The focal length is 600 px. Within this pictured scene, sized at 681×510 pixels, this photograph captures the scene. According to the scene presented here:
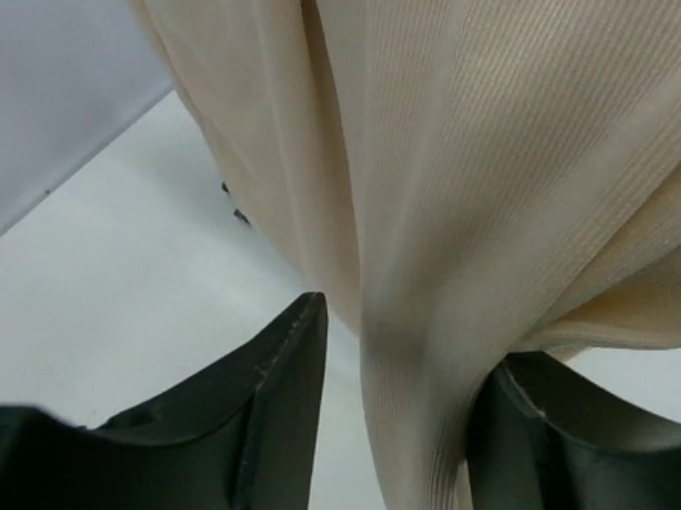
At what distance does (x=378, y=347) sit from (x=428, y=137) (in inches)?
2.01

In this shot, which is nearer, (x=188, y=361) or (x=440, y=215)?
(x=440, y=215)

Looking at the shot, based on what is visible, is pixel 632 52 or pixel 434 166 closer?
pixel 632 52

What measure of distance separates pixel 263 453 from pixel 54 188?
636 mm

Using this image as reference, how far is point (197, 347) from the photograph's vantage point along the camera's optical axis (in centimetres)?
48.2

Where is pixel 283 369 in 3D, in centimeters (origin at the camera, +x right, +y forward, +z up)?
(-0.9, 9.8, -1.8)

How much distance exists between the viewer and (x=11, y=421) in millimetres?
37

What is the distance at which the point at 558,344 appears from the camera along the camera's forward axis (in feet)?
0.35

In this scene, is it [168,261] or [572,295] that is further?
[168,261]

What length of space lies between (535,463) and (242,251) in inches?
18.84

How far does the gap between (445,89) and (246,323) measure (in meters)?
0.41

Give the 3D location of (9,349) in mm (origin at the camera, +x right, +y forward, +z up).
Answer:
(-276, 523, -78)

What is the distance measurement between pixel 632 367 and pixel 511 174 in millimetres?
356

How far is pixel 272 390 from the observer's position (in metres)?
0.09

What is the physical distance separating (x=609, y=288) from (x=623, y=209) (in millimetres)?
19

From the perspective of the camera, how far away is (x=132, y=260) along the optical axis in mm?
552

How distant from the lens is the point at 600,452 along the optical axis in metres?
0.04

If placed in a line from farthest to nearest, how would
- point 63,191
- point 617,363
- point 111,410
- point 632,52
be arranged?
point 63,191 → point 111,410 → point 617,363 → point 632,52

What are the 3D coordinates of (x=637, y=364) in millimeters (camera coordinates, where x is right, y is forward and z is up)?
(199, 392, -74)

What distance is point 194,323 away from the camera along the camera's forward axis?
49.7 cm

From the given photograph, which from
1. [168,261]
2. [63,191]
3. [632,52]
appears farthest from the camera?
[63,191]

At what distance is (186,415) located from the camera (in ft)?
0.26

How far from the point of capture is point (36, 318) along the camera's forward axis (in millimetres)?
537
